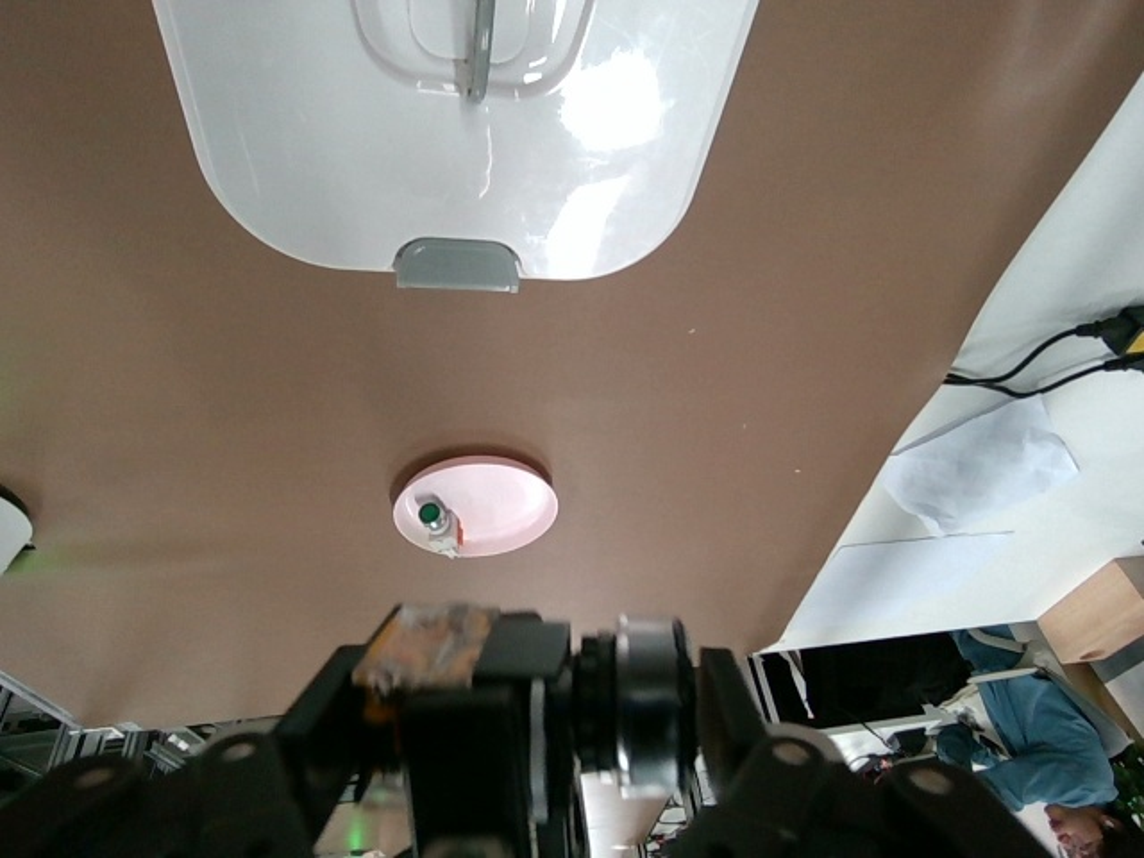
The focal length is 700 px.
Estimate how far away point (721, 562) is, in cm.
98.5
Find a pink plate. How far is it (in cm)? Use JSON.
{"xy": [503, 501], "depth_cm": 77.9}
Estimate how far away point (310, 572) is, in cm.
85.9
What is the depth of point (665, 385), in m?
0.68
